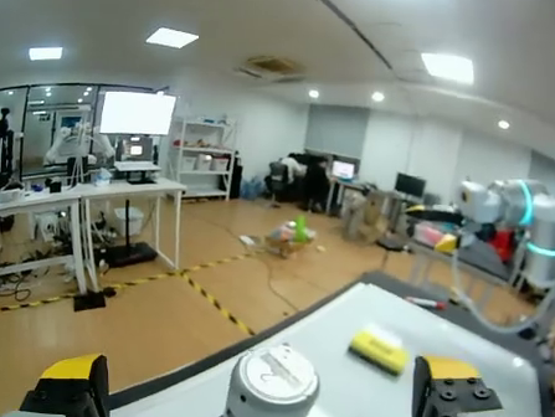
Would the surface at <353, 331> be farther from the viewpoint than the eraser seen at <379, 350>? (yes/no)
yes
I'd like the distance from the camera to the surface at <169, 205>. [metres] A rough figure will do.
Estimated at 4.08 metres.
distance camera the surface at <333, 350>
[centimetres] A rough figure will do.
I'd estimate 40 centimetres.
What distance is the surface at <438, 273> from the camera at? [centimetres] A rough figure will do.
It's about 301 centimetres away.
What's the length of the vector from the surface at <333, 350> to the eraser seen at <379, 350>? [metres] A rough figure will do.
roughly 0.08 metres
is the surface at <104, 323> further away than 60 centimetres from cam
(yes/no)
yes
